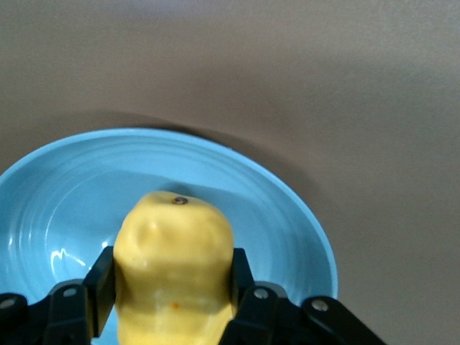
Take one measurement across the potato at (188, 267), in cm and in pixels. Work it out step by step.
Real span: about 5.0 cm
Opposite edges: (116, 271), (230, 266)
Span in pixels = sqrt((230 - 116)^2 + (271 - 266)^2) = 114 px
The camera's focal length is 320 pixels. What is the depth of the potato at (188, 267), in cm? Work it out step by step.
Depth = focal length * real span / span in pixels = 320 * 5.0 / 114 = 14.0 cm
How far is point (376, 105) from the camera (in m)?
0.150
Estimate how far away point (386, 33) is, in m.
0.138
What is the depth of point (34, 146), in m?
0.170
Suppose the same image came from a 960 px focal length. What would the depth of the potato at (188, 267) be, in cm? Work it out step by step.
Depth = focal length * real span / span in pixels = 960 * 5.0 / 114 = 42.1 cm
